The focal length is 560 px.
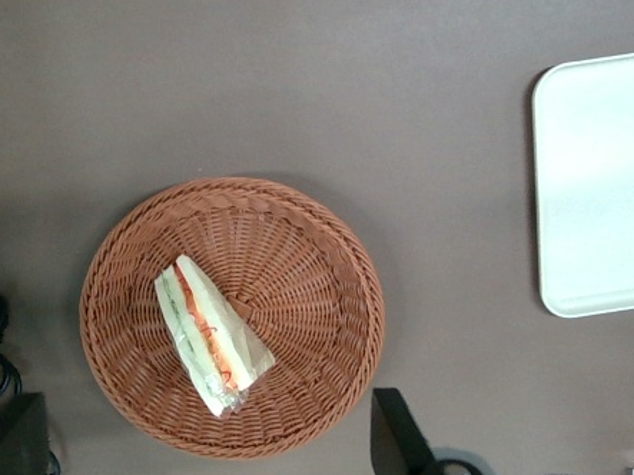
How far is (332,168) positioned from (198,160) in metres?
0.135

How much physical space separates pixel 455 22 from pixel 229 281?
335 millimetres

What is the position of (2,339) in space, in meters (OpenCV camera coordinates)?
(-0.337, 0.110, 0.576)

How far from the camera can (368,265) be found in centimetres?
52.7

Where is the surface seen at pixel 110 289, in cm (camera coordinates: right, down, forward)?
(-20.2, 5.1, 53.4)

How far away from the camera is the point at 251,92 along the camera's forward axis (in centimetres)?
53.1

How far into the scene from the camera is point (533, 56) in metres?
0.544

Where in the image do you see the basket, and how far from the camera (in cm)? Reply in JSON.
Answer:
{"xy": [322, 391], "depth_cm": 58.6}

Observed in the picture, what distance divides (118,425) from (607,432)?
21.94 inches

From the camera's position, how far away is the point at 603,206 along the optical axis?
58.8cm

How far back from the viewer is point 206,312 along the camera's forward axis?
0.504 meters

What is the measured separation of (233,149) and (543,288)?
0.355 meters

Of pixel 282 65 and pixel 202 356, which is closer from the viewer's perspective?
pixel 202 356

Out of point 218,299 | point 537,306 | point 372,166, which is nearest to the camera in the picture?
point 218,299

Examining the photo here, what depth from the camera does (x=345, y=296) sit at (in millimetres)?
571

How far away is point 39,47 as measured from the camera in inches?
19.81

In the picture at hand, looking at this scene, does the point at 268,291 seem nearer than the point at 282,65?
No

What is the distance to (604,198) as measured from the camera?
0.586 metres
